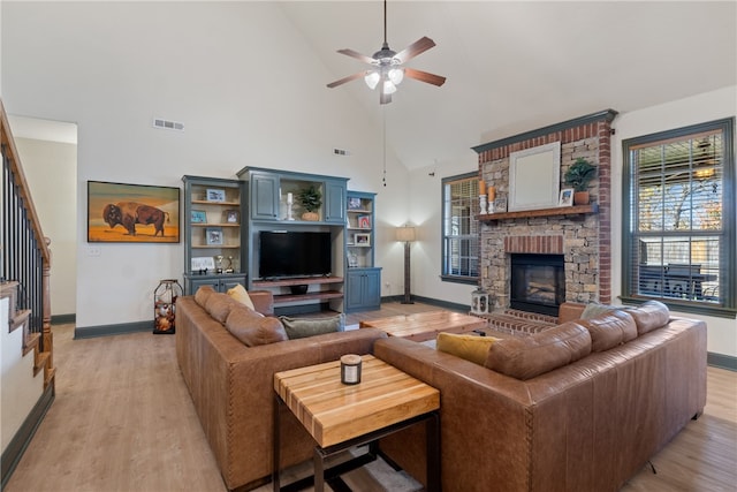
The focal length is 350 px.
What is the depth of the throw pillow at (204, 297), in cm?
303.6
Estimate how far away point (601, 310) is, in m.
2.963
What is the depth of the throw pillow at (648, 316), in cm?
238.3
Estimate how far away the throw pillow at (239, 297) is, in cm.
372.2
